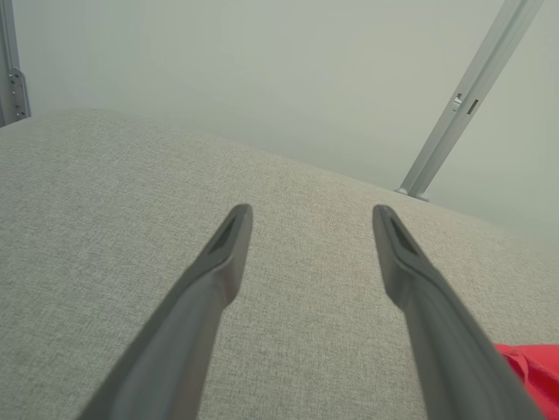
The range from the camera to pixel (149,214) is 10.8 inches.
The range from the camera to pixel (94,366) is 6.9 inches.
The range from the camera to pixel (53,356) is 6.9 inches.
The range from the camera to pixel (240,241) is 3.6 inches.
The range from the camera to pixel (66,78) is 28.1 inches.
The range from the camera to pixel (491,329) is 10.3 inches.
